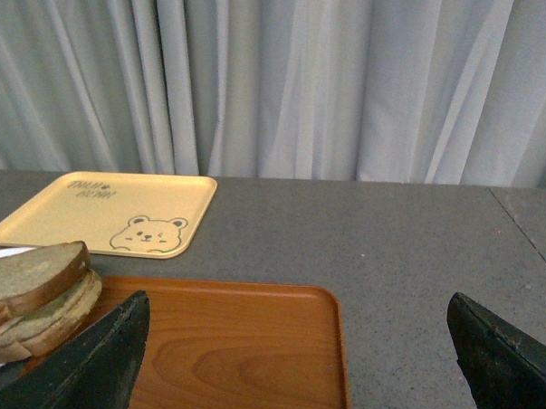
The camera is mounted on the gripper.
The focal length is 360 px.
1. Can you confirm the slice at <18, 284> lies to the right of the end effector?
nope
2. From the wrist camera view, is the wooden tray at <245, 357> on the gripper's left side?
yep
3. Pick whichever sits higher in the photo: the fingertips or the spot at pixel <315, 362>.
the fingertips
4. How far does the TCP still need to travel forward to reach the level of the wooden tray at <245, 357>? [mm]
167 mm
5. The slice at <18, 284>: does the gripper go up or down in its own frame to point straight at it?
down
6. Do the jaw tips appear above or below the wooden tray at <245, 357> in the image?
above
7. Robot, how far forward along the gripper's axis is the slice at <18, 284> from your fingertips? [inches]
6.8 in
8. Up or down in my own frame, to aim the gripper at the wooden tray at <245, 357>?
down
